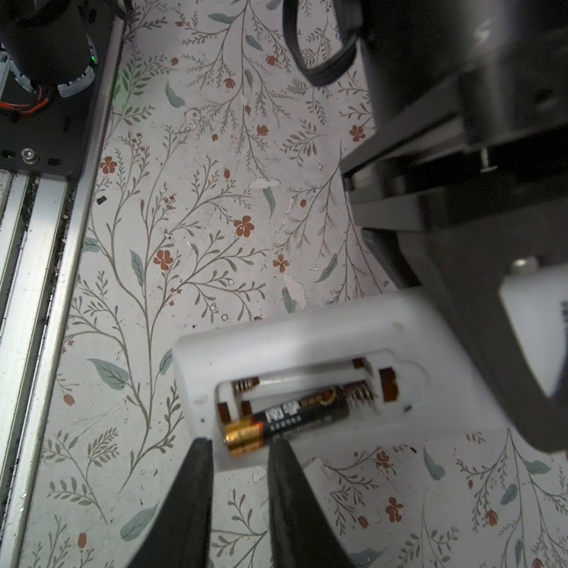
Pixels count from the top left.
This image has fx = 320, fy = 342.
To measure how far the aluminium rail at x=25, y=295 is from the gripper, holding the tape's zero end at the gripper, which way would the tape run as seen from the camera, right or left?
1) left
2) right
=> 1
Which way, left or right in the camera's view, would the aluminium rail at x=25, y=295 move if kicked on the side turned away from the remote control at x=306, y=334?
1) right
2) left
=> 1
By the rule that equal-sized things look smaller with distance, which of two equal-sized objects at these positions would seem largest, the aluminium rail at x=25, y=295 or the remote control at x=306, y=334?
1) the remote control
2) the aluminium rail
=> 1
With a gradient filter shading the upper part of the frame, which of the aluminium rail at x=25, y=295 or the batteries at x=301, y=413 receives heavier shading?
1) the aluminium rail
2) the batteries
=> 1
